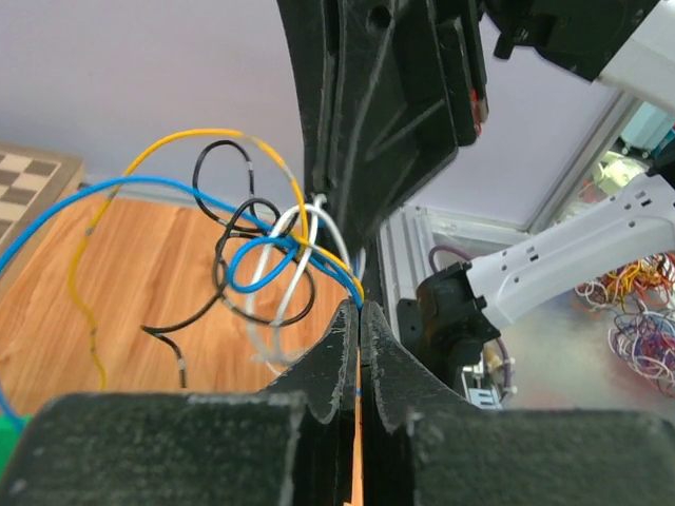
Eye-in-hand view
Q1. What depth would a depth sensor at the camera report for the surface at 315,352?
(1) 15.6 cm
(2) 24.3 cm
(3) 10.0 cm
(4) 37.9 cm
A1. (3)

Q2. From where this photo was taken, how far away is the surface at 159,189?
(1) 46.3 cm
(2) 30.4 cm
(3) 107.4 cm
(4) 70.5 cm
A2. (4)

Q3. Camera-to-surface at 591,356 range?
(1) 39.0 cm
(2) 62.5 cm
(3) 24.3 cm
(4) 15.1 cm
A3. (2)

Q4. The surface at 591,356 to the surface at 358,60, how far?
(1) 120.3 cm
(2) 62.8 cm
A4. (2)

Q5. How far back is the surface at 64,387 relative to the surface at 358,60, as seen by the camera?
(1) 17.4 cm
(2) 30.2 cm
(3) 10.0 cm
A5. (2)

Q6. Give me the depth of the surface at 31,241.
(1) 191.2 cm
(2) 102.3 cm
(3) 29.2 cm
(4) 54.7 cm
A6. (4)

